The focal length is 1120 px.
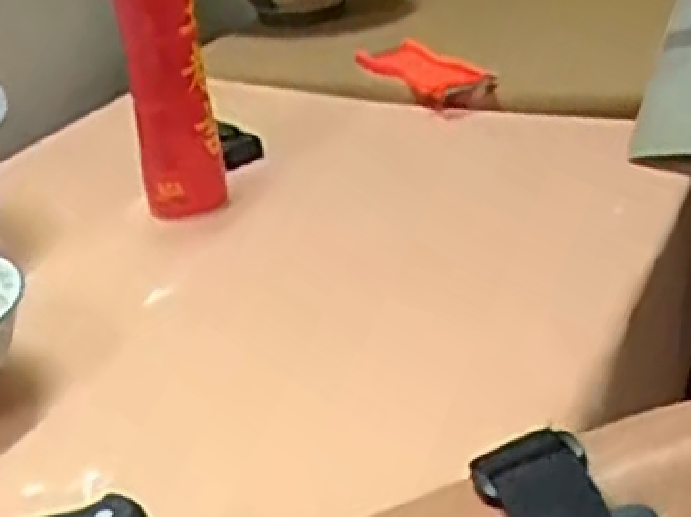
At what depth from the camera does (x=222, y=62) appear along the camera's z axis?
1.142 metres

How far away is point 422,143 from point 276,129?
0.126 m

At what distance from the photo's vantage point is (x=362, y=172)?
973mm

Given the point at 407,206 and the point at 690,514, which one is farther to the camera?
the point at 407,206

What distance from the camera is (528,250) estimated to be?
3.016 ft

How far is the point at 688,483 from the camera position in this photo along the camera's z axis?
26.4 centimetres

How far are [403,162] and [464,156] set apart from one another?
0.059 meters

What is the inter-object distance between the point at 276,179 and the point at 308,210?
43 mm

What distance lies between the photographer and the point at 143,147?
0.894 metres

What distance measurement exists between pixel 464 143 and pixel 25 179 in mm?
376

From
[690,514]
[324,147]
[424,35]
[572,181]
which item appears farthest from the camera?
[424,35]

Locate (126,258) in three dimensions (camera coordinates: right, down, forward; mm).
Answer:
(-193, 0, 993)

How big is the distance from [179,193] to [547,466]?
24.52 inches

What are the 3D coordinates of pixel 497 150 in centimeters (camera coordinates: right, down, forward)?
(12.3, -8.7, 89.9)

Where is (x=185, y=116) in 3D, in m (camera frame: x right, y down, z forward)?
(-0.120, -0.107, 0.847)

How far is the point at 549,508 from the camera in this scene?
0.256 meters

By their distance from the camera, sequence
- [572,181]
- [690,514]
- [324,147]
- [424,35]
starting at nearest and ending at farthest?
[690,514] → [572,181] → [324,147] → [424,35]

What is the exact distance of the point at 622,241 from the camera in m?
0.860

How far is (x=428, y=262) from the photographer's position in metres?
0.975

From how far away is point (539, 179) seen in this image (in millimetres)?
879

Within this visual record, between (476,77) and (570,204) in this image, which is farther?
(476,77)

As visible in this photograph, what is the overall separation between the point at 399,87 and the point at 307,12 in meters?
0.341
